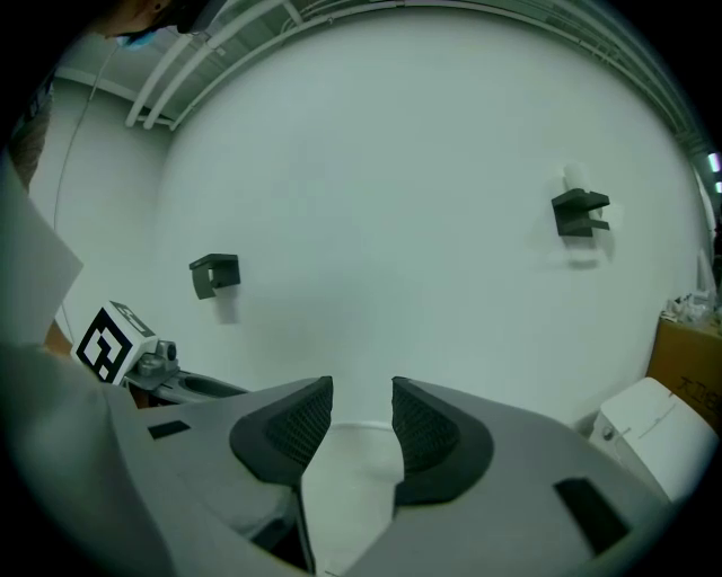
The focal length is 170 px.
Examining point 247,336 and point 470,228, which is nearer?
point 470,228

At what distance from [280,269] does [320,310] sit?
6.70 inches

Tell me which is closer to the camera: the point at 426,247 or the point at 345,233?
the point at 426,247

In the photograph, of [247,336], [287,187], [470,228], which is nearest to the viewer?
[470,228]

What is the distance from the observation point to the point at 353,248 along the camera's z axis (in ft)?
1.34

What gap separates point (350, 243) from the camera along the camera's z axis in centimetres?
40.9

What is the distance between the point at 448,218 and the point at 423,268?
0.13 meters

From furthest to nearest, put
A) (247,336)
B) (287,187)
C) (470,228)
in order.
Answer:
1. (247,336)
2. (287,187)
3. (470,228)

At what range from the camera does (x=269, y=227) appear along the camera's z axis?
46.2 centimetres

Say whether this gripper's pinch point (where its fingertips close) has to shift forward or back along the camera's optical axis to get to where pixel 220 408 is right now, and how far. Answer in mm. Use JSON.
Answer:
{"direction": "back", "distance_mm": 56}

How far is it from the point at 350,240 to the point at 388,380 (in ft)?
1.22

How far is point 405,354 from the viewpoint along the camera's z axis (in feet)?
1.31

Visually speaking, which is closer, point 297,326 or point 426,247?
point 426,247

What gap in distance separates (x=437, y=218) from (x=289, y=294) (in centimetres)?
43.2

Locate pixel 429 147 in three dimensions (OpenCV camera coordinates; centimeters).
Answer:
(17.1, -35.9, 33.9)

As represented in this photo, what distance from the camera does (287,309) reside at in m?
0.47

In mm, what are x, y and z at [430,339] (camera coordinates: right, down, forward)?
(166, 120, 384)

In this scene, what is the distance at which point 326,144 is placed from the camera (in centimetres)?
39.8

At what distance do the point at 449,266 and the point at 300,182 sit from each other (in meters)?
0.46

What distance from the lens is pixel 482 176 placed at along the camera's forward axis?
31.8cm

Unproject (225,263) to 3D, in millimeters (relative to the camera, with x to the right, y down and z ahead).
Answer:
(-447, -87, 471)

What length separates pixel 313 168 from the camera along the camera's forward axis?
0.41 metres

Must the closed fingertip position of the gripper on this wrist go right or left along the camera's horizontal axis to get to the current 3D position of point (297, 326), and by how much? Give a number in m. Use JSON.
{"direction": "left", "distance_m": 0.176}

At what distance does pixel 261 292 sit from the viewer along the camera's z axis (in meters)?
0.49

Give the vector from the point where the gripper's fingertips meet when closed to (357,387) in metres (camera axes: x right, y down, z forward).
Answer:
(-0.004, 0.220, 0.333)

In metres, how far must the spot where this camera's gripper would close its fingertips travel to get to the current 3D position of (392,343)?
0.32

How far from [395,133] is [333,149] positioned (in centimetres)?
17.4
